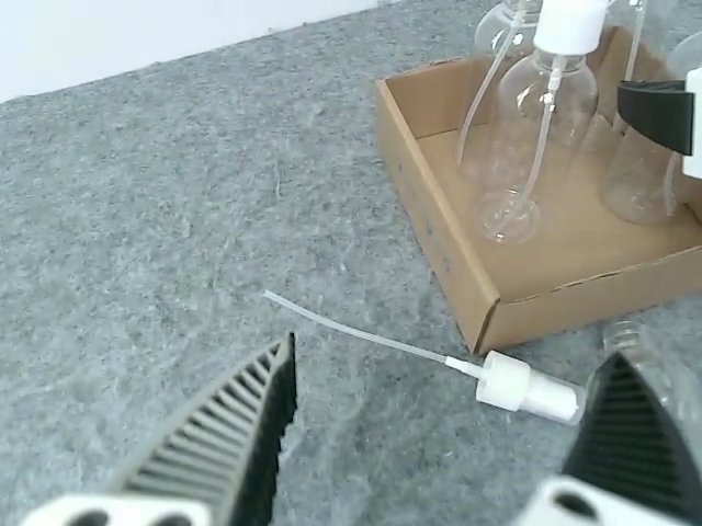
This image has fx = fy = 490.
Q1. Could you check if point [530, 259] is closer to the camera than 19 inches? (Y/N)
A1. Y

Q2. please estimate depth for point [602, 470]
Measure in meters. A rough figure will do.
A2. 0.08 meters

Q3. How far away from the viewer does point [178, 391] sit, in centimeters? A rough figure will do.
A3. 24 centimeters

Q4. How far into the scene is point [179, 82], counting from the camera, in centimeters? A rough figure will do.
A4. 39 centimeters

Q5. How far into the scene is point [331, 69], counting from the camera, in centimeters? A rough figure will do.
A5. 39 centimeters

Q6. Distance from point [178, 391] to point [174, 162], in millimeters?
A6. 167 millimeters

